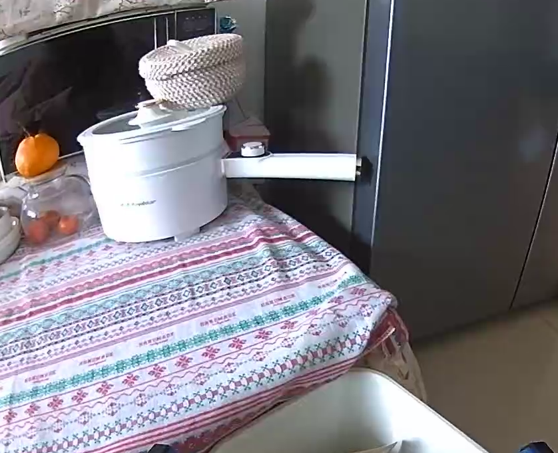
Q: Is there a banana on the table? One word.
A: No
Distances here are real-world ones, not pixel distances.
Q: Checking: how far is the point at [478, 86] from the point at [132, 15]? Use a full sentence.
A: As the crow flies, the point at [478, 86] to the point at [132, 15] is 0.607 meters.
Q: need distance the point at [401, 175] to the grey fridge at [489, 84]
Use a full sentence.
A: The actual distance between the point at [401, 175] and the grey fridge at [489, 84] is close to 0.220 meters.
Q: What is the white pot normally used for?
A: Cooking food
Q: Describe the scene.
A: A table with a patterned, striped cloth holds a white electric pot with a long handle and a woven basket on its lid. To the left is a glass jar with reddish round items inside and an orange fruit on top. A tall dark grey appliance or cabinet stands to the right, and a white bin is in the foreground.
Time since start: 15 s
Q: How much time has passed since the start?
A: 15 seconds have passed since the start.
